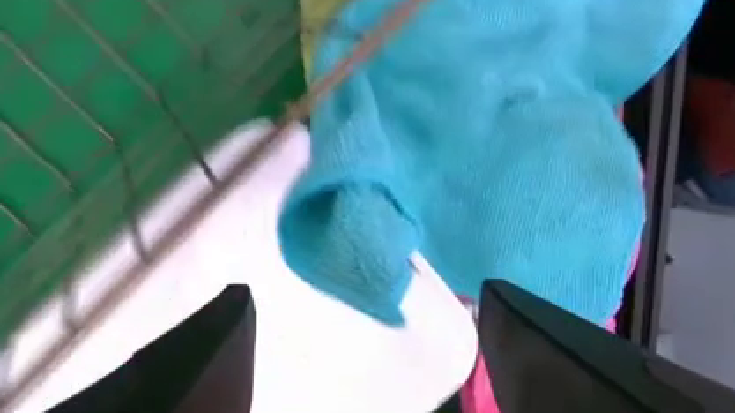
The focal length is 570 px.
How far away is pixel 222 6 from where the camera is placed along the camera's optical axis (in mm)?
260

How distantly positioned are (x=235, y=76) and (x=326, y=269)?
132mm

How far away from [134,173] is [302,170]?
0.113 metres

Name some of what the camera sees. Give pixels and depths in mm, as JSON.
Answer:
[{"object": "bright blue towel", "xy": [520, 97], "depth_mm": 275}]

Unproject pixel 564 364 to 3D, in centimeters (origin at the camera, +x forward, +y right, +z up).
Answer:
(7.8, 2.6, -2.1)

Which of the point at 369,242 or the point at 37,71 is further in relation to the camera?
the point at 37,71

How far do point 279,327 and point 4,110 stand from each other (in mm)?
156

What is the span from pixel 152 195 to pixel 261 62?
0.268ft

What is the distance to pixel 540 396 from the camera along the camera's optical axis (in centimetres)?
8.4

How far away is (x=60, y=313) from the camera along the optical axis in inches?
7.91

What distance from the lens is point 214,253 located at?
0.682 ft

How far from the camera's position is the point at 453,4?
243 millimetres

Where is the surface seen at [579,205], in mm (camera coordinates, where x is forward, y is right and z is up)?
(275, 97, 0)

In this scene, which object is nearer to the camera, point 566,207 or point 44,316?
point 44,316

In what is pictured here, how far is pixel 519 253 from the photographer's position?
270 mm

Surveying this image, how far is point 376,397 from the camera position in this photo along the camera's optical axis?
9.12 inches

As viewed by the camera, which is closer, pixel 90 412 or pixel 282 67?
pixel 90 412

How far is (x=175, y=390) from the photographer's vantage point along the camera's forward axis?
0.207 ft
